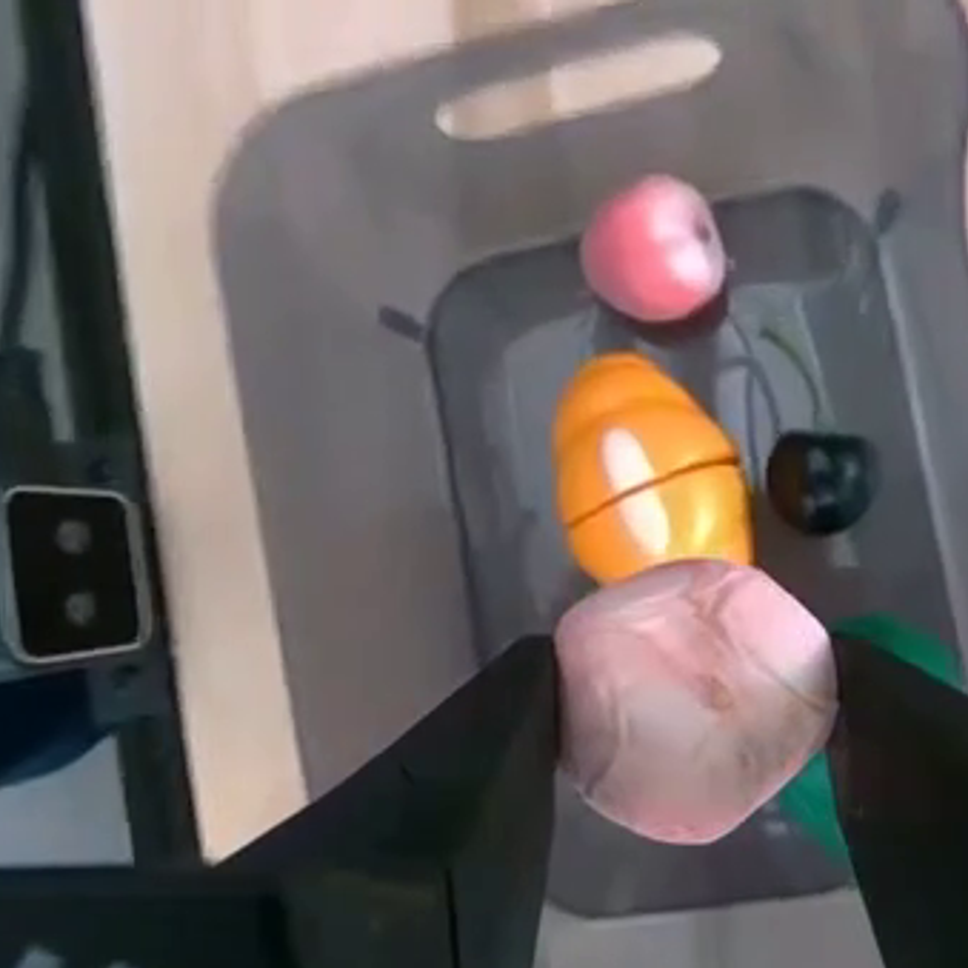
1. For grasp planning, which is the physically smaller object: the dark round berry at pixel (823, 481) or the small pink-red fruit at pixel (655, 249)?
The dark round berry
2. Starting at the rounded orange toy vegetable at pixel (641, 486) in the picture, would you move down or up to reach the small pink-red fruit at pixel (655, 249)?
Up
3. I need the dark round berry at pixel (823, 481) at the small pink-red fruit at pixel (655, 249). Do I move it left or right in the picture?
Left
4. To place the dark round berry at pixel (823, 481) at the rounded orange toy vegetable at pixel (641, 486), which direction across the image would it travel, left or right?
Left
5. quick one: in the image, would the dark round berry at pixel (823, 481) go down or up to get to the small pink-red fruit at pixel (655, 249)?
Up
